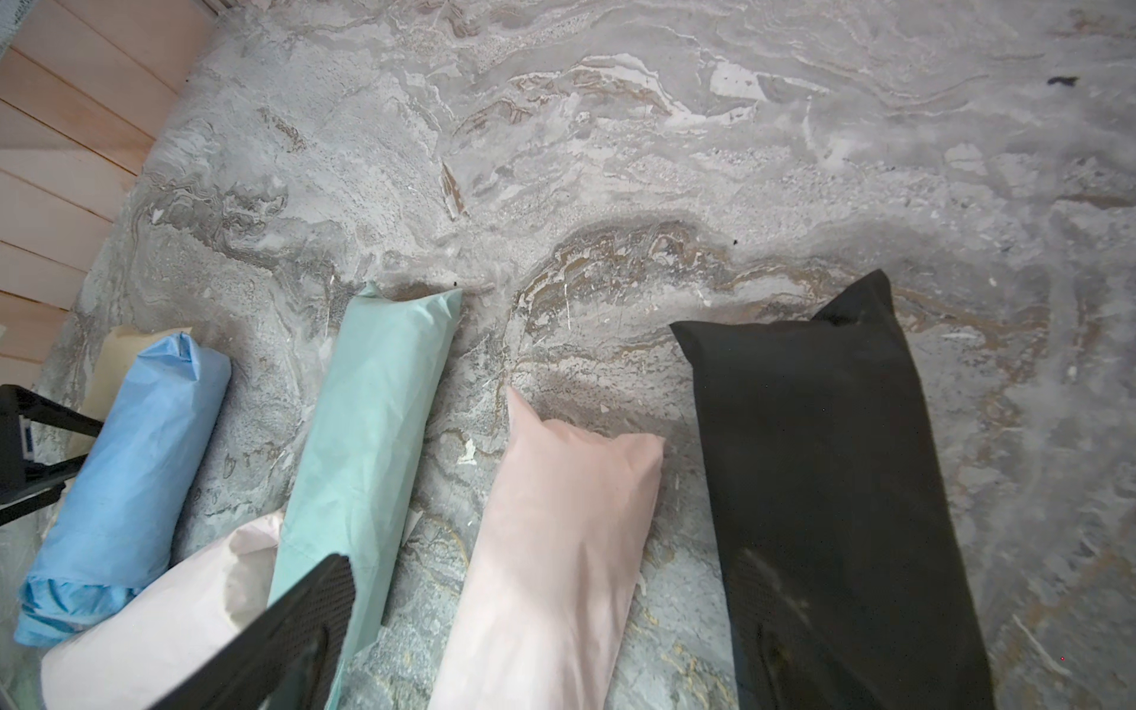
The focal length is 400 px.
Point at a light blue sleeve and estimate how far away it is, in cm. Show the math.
Pixel: (349, 504)
Opposite edges: (297, 475), (408, 504)
Span in pixels = sqrt((408 - 297)^2 + (504 - 475)^2) = 115 px
Actual span ≈ 6.1 cm
Depth = focal length * actual span / span in pixels = 400 * 6.1 / 115 = 21.2 cm
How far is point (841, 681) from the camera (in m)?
0.060
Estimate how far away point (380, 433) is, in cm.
20.4
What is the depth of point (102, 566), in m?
0.251
